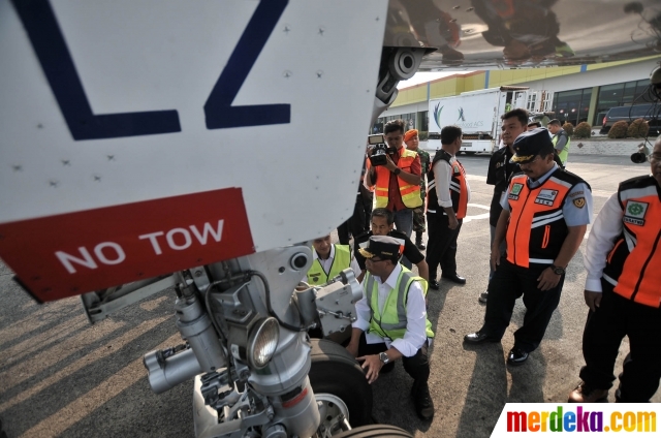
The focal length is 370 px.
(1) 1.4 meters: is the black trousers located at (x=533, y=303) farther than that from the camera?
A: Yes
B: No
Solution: A
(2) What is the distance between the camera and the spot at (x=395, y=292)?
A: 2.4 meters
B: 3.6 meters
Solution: A
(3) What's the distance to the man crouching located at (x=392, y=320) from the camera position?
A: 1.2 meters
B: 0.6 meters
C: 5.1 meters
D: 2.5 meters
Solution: D
